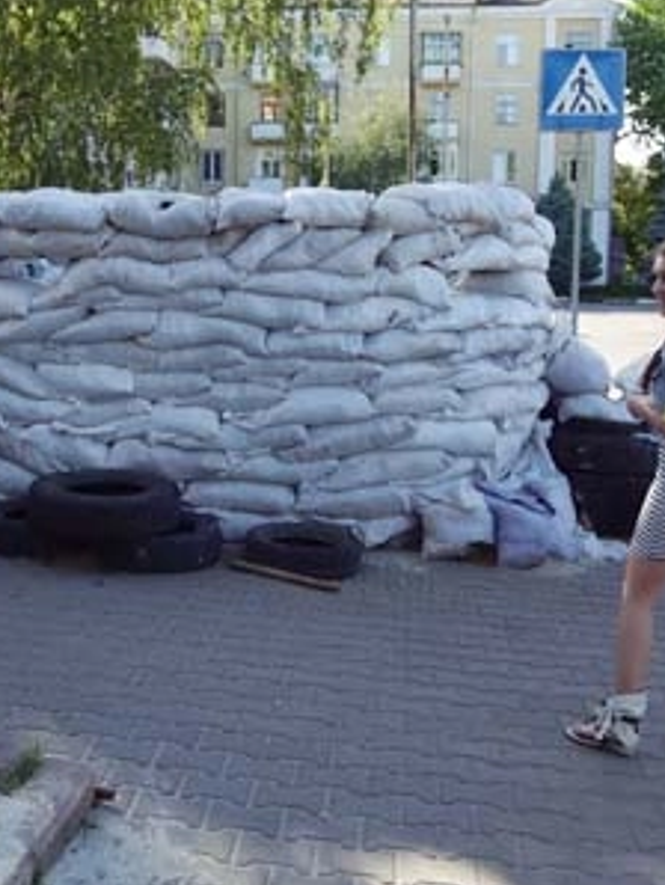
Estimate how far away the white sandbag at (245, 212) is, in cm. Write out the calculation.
Endpoints: (214, 210), (285, 208)
Actual size ≈ 37.5 cm
Apparent size = √((285 - 214)² + (210 - 208)²) = 71 px
Focal length ≈ 1270 px
Distance from the camera = focal length · actual size / apparent size = 1270 · 37.5 / 71 = 670.8 cm
